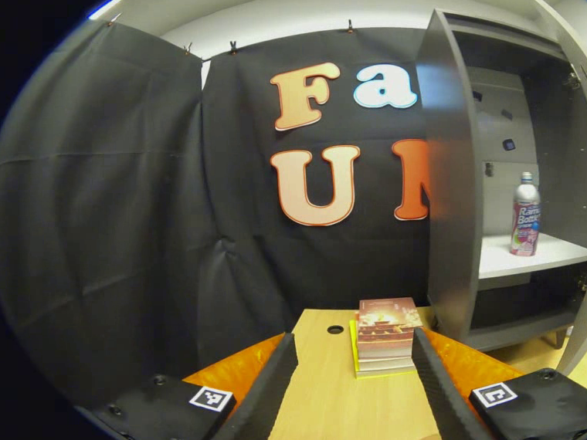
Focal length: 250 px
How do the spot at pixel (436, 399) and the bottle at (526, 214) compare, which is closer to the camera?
the spot at pixel (436, 399)

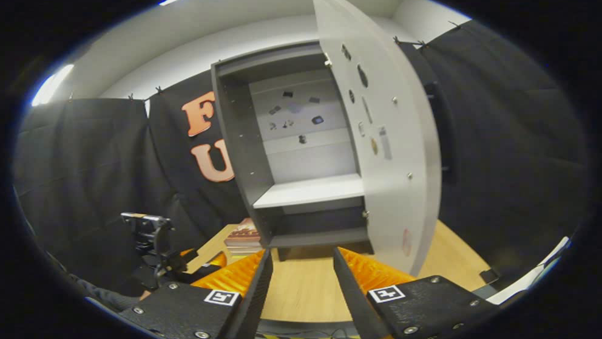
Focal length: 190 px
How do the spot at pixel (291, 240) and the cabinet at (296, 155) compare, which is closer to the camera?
the spot at pixel (291, 240)

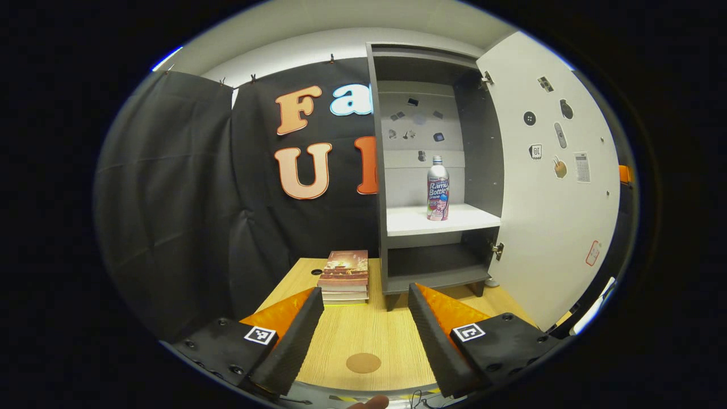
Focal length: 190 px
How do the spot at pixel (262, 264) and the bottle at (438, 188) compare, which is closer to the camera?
the bottle at (438, 188)

